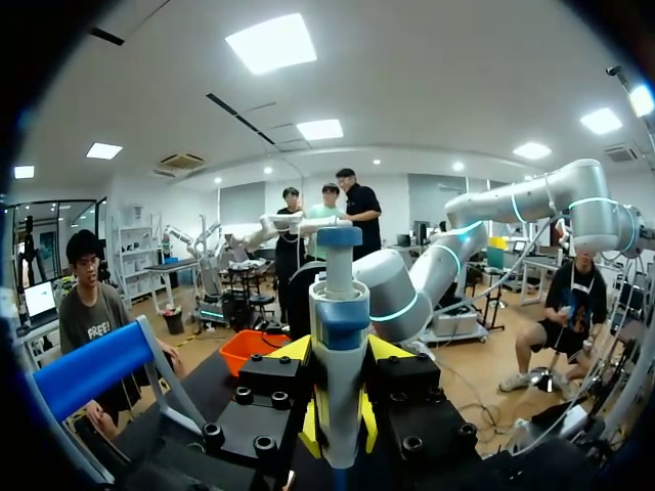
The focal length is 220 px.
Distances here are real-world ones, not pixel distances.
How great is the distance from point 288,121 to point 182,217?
12.874ft

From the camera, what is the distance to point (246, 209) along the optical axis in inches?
219.65

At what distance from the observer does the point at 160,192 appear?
3.613 meters

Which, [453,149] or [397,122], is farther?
[453,149]

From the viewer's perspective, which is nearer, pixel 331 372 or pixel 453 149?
pixel 331 372

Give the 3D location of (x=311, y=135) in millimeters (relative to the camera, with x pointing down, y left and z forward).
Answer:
(-1801, 382, 2887)

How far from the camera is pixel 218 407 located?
0.366 metres

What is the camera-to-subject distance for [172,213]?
13.392 feet

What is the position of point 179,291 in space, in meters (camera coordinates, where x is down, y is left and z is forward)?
(0.760, 3.374, 3.723)

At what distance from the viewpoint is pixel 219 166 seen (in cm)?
371.4

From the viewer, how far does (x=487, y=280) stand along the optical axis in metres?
3.539

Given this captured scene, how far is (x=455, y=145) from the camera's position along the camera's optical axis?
3109 mm

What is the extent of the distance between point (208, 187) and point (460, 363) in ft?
21.395

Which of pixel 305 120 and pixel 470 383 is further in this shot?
pixel 305 120

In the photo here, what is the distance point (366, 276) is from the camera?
34.6 centimetres

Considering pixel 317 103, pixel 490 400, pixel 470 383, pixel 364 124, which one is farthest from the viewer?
pixel 364 124

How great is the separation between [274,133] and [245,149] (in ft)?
2.743

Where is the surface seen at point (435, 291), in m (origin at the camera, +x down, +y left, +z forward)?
(0.068, -0.189, 0.386)

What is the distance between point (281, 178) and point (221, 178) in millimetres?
1569

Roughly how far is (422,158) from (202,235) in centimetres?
415.3

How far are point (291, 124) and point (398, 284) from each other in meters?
2.975

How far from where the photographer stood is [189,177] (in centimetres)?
375.8

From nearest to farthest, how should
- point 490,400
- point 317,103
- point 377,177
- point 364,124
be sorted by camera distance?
point 490,400 → point 317,103 → point 364,124 → point 377,177
